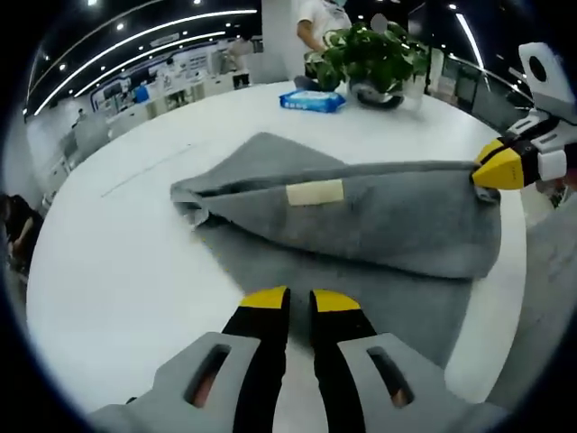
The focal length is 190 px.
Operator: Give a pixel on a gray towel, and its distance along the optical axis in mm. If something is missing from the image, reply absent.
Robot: [361, 225], 132 millimeters
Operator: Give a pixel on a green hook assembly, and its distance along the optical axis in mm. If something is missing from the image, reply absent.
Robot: absent
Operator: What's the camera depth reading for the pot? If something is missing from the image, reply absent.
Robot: ~450 millimeters
